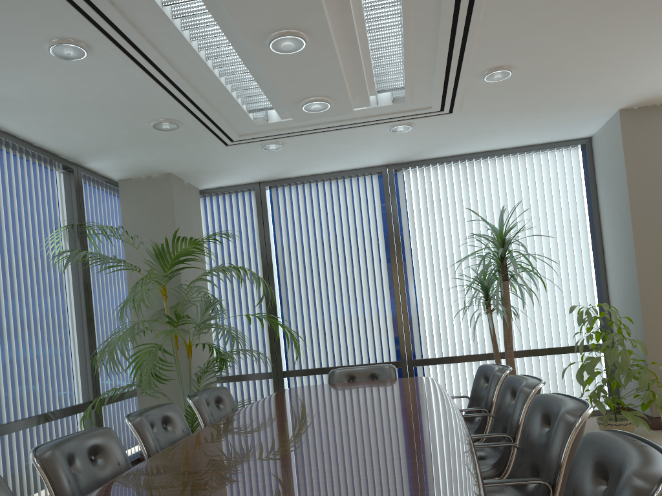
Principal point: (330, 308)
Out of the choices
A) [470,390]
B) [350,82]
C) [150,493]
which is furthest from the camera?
[470,390]

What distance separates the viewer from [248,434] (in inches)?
117

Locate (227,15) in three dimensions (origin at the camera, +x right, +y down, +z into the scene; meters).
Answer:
(-0.54, -1.53, 2.97)

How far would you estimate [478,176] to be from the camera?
6.52m

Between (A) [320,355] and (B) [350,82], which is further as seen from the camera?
(A) [320,355]

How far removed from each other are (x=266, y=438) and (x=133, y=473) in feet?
2.24

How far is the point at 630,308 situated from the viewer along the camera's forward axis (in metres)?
5.62

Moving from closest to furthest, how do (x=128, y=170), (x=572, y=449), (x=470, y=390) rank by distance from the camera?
1. (x=572, y=449)
2. (x=128, y=170)
3. (x=470, y=390)

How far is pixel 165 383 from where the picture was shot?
18.0ft

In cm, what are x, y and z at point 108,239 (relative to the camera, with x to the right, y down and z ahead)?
(-238, -74, 612)

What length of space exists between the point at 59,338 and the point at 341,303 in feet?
9.89

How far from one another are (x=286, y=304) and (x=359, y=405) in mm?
3324

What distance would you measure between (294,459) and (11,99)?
3331 millimetres

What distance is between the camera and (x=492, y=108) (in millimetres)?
5052

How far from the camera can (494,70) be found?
13.8 feet

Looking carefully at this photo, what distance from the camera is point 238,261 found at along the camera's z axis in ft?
22.7

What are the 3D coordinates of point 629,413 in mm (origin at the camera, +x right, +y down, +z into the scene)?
(2569, 900, 4909)

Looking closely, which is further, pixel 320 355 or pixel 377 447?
pixel 320 355

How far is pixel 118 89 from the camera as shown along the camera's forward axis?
12.9ft

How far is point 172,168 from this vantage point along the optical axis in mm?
5907

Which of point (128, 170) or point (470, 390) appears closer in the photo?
point (128, 170)

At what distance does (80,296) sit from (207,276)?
1846 mm

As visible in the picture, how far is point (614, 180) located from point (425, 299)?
89.8 inches
